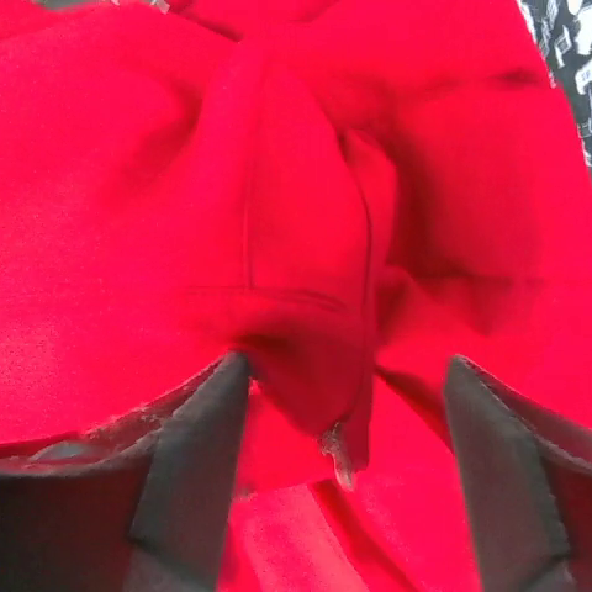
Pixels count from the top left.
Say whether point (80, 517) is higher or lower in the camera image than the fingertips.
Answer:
Lower.
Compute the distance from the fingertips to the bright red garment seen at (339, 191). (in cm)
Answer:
9.0 cm.
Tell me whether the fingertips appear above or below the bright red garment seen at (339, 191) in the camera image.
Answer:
Below.
